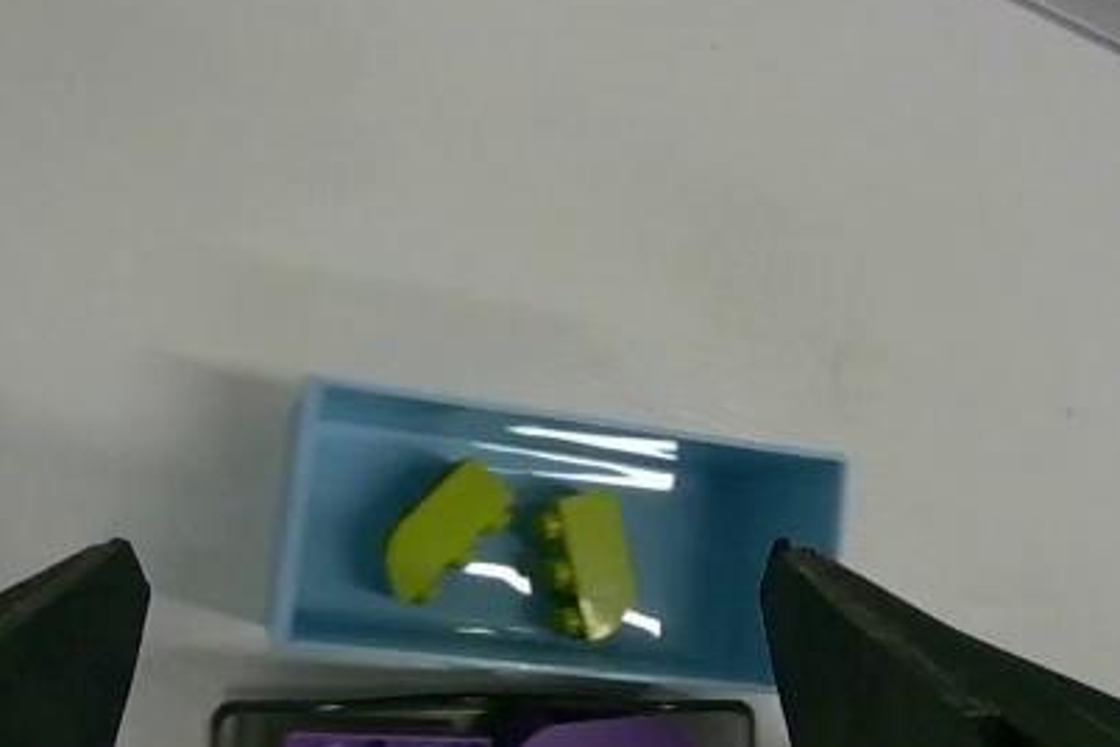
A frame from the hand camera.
Would a 0.04 meters gap between the fingers be too small for the lime green lego at (x=436, y=539)?
no
If the blue tub at (x=706, y=505) stays put, which way does the lime green lego at (x=436, y=539) go to reach it, right or left?
right
